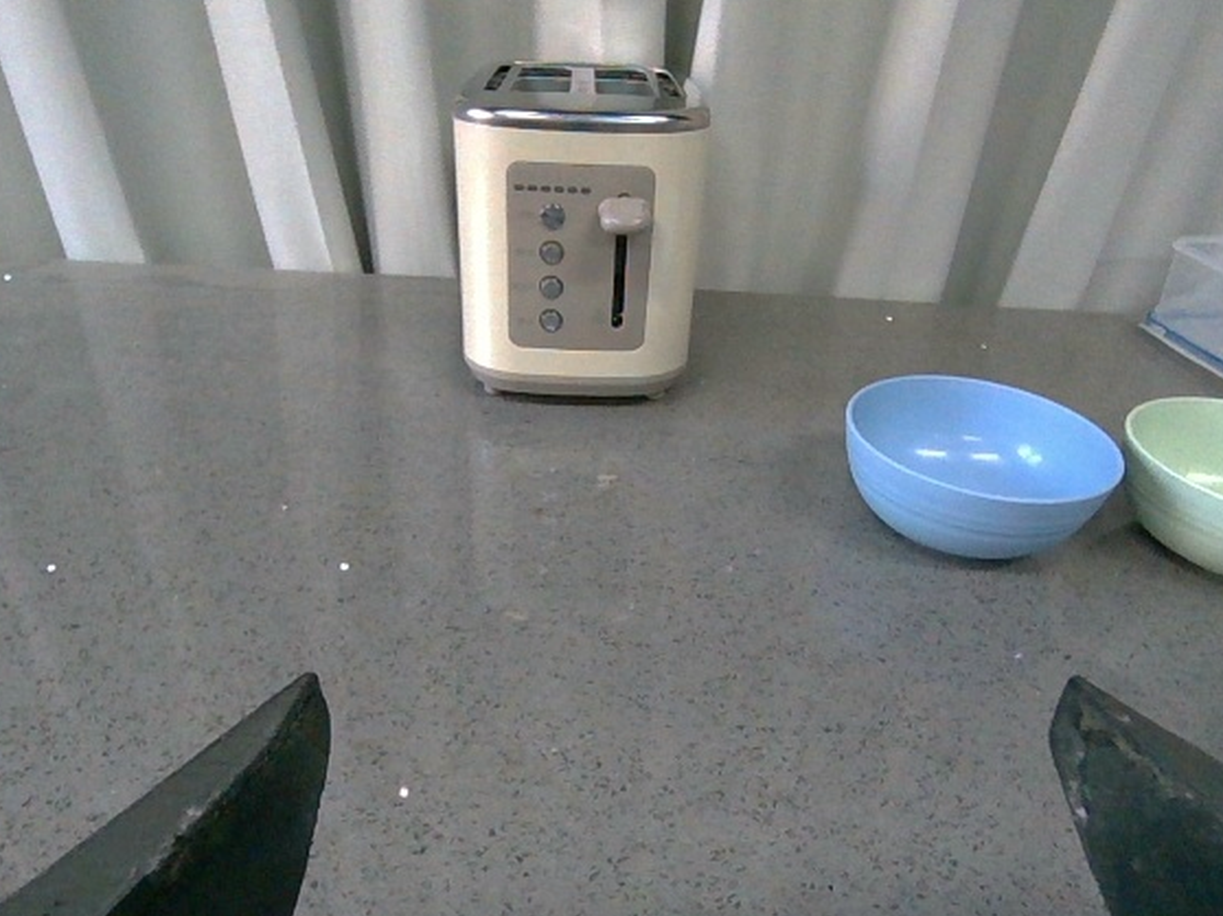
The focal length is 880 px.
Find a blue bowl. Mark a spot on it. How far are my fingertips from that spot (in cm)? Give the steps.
Where the fingertips would meet: at (674, 707), depth ≈ 10.2 cm
Blue bowl: at (980, 467), depth ≈ 50.0 cm
Ahead = object depth - fingertip depth = 50.0 - 10.2 = 39.8 cm
Right of the fingertips ≈ 21.1 cm
Down from the fingertips ≈ -5.3 cm
Distance = √(ahead² + right² + down²) = √(39.8² + 21.1² + (-5.3)²) = 45.4 cm
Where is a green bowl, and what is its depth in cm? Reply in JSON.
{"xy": [1208, 465], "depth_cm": 50.4}
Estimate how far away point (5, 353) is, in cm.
64.1
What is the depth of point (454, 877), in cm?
28.4
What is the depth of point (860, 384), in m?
0.641
